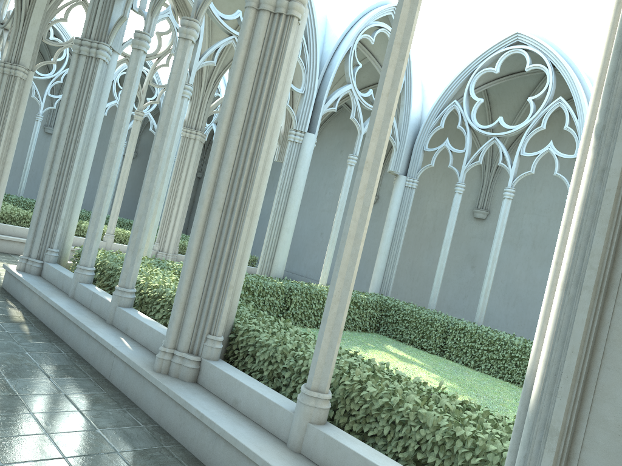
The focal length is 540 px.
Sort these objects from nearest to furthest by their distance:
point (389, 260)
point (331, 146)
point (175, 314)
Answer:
1. point (175, 314)
2. point (389, 260)
3. point (331, 146)

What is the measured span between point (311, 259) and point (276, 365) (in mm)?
17550

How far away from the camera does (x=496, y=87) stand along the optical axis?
15.9m

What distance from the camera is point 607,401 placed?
2379 millimetres

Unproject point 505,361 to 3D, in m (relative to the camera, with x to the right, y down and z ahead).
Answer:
(3.84, 2.54, 10.61)

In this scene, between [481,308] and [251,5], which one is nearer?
[251,5]

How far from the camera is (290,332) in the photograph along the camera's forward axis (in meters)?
5.45

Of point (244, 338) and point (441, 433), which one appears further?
point (244, 338)

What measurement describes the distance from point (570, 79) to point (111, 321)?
1049cm

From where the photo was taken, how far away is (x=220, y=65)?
48.3ft

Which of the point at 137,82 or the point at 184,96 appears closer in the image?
the point at 137,82

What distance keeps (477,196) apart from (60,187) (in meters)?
13.0

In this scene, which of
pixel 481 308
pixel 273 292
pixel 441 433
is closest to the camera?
pixel 441 433

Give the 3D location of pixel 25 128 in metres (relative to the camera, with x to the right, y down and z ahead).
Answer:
(-12.47, -4.58, 23.56)

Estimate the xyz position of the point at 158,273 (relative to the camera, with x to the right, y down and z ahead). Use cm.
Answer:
(-214, 57, 758)

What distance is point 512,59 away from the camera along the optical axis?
45.0 feet

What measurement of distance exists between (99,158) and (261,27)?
23.1 meters

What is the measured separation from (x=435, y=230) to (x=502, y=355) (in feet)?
26.4

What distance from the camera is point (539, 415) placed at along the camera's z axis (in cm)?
257

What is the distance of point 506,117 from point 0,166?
13.6 m

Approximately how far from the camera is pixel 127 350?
5373 millimetres

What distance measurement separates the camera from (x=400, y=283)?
18956 millimetres

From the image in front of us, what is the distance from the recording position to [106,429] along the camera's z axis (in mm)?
4298
